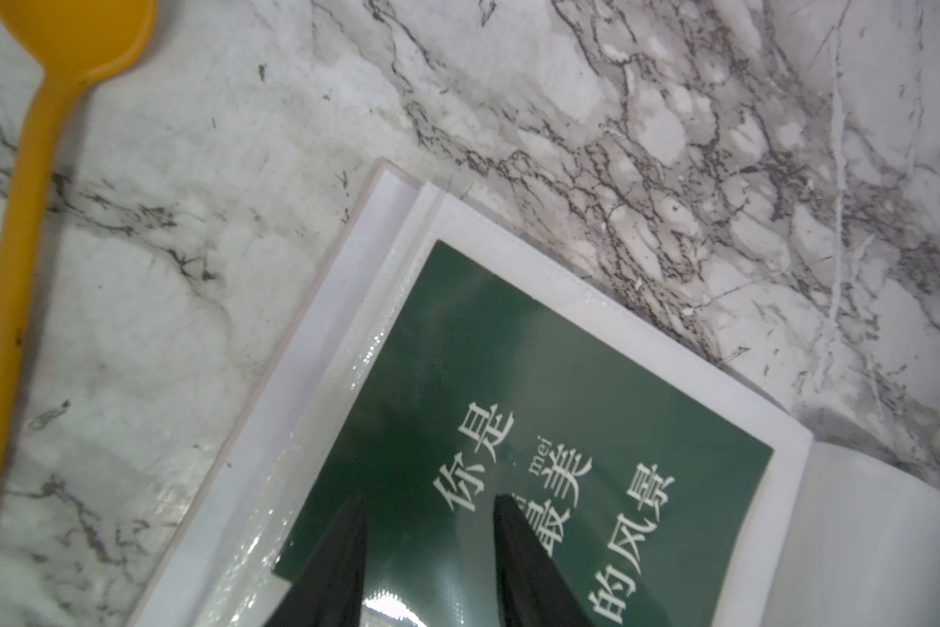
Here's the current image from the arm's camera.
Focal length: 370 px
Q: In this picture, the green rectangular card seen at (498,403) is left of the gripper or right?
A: right
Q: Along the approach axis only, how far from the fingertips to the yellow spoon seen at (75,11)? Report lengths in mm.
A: 59
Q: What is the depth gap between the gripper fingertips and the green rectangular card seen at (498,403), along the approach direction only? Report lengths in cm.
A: 2.8
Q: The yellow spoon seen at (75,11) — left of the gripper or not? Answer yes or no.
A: yes
